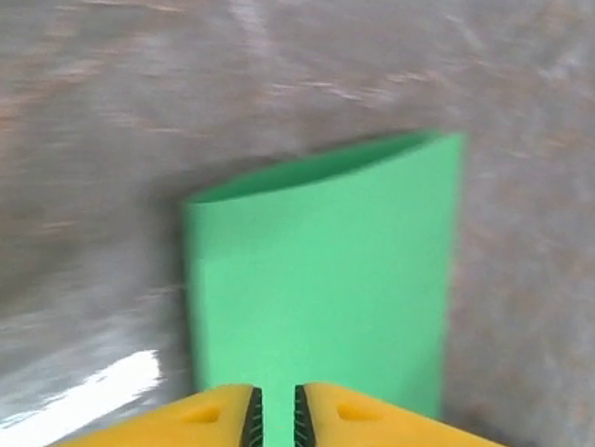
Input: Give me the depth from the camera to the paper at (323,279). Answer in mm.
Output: 156 mm
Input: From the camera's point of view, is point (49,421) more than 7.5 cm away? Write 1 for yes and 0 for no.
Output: 1
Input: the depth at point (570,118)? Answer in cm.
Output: 23.2 cm
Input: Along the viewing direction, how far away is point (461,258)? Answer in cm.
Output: 19.9 cm
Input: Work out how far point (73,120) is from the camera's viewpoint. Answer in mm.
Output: 106 mm
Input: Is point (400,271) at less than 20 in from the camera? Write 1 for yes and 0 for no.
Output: 1
